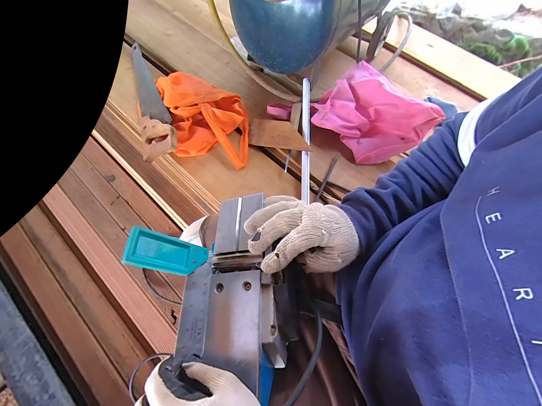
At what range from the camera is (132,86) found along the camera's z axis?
737mm

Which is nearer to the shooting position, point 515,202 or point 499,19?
point 515,202

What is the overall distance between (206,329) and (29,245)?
3.193ft

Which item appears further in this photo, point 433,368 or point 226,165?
point 226,165

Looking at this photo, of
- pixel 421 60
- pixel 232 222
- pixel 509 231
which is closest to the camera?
pixel 509 231

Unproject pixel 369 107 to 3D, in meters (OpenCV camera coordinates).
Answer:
(0.267, -0.261, 0.621)

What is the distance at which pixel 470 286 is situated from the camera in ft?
0.598

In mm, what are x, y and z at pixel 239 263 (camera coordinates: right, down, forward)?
(-42, 80, 303)

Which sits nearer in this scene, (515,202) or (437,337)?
(515,202)

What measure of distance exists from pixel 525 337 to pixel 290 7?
670 millimetres

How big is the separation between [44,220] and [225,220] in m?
0.955

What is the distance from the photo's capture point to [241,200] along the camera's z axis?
359 millimetres

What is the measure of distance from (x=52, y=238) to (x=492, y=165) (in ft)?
3.929

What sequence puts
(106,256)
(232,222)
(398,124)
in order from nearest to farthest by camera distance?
(232,222) → (398,124) → (106,256)

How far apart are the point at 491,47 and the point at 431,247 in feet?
8.992

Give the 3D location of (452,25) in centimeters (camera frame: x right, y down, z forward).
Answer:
(150.7, -147.9, 189.6)

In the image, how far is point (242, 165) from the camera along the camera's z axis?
1.988ft

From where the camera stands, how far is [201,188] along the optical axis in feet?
1.996

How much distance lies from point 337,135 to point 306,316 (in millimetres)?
477

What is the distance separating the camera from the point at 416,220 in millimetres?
284

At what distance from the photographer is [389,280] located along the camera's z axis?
0.256 m

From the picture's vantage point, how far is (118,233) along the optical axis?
2.736 feet

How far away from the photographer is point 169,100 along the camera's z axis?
2.054 feet
